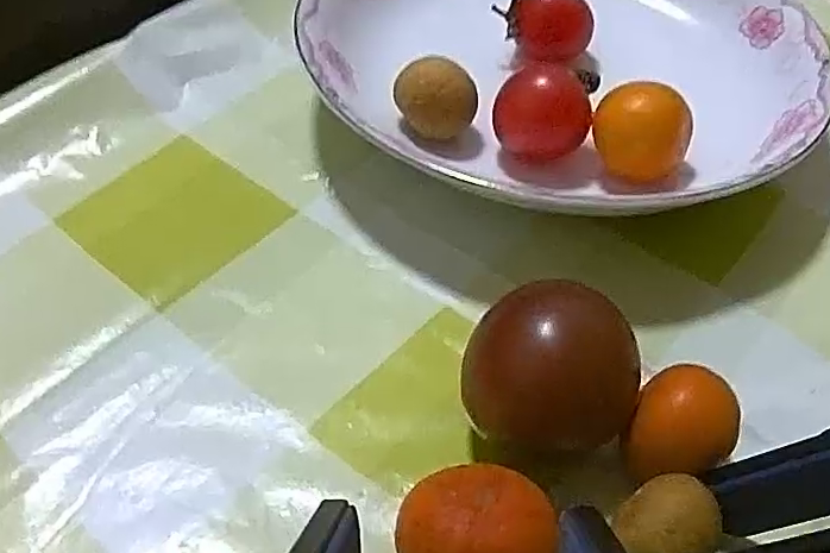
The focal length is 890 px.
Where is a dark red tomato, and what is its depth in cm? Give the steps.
Position in the image: (541, 112)
Edge pixels: (496, 135), (584, 91)
Apparent span = sqrt((584 - 496)**2 + (135 - 91)**2) = 98 px
Physical span ~ 2.9 cm
Distance from the camera = focal length * physical span / apparent span = 890 * 2.9 / 98 = 26.3 cm
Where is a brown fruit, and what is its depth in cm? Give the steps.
Position in the image: (554, 375)
Edge pixels: (461, 366), (640, 366)
Apparent span = 640 - 461 = 179 px
Physical span ~ 4.0 cm
Distance from the camera = focal length * physical span / apparent span = 890 * 4.0 / 179 = 19.9 cm
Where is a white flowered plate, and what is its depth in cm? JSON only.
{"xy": [686, 10], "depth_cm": 32.5}
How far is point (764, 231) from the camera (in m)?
0.269
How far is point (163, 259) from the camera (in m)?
0.246
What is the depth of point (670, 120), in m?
0.252
